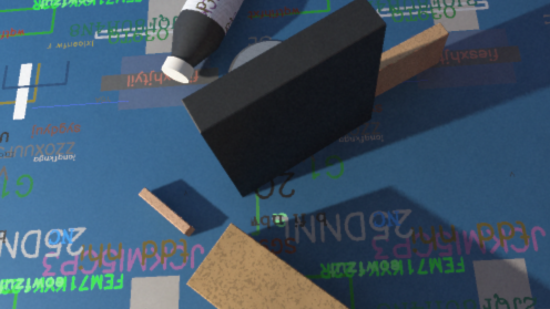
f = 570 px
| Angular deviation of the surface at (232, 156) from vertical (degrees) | 0 |
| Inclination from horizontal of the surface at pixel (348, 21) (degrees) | 0 |
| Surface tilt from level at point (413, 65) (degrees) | 90 |
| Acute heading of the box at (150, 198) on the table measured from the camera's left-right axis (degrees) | 39 |
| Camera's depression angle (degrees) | 72 |
